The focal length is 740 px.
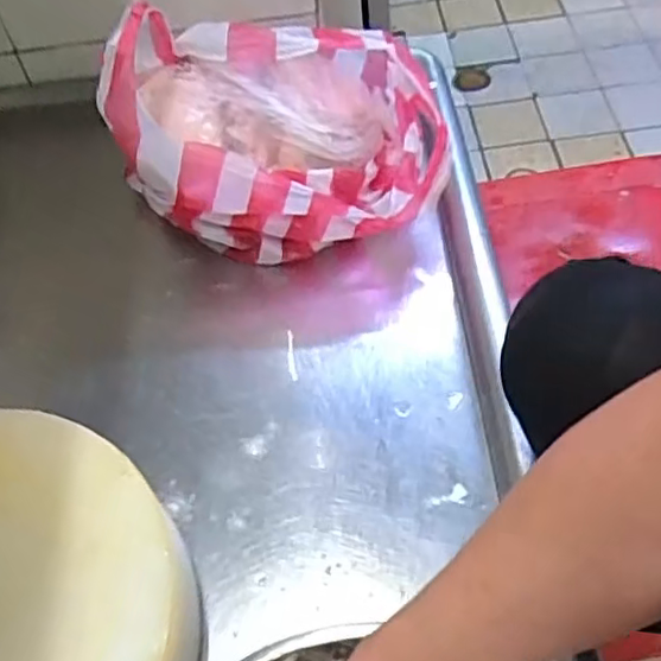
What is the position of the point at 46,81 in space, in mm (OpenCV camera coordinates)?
(-361, -317, 960)

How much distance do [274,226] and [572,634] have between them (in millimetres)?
503

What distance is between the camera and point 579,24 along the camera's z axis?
2.141 m

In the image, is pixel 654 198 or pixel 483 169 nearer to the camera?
pixel 654 198

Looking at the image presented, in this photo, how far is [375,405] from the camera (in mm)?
703

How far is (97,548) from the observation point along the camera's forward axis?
1.853ft

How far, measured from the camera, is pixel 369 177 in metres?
0.792

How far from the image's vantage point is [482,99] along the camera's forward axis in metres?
2.003

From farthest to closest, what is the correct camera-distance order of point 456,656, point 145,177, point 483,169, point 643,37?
point 643,37 → point 483,169 → point 145,177 → point 456,656

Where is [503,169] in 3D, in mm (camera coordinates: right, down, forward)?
(457, -425, 1964)

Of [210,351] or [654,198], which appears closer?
[210,351]

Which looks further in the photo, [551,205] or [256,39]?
[551,205]

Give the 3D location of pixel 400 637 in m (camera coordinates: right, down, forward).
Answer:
(0.039, 0.173, 0.414)

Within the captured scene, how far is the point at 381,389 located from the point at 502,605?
0.342 m

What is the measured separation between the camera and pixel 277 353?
741 millimetres

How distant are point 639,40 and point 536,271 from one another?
1.375 metres

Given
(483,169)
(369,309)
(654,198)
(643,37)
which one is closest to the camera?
(369,309)

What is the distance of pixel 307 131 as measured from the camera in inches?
30.07

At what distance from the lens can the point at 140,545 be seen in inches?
21.84

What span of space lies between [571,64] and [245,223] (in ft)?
5.414

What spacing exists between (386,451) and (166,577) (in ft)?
0.744

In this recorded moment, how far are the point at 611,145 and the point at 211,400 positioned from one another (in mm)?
1668

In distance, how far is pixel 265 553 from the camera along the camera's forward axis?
62.5cm
